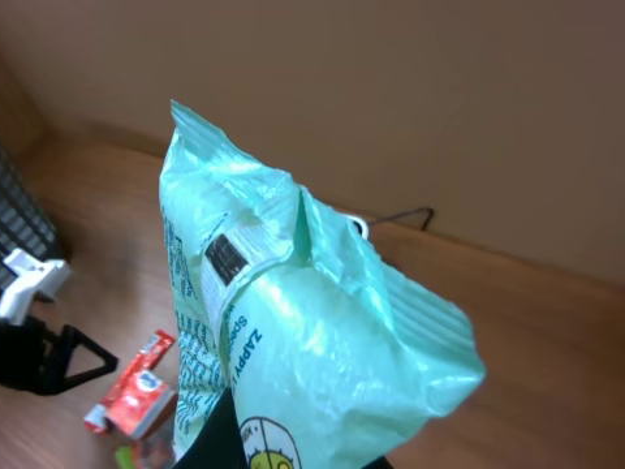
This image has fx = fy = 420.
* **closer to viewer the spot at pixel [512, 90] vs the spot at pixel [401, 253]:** The spot at pixel [512, 90]
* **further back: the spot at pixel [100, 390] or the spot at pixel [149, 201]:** The spot at pixel [149, 201]
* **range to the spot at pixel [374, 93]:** 523 millimetres
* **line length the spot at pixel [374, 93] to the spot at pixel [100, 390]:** 539 millimetres
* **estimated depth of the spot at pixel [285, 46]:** 522 millimetres
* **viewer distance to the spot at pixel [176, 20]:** 562 millimetres
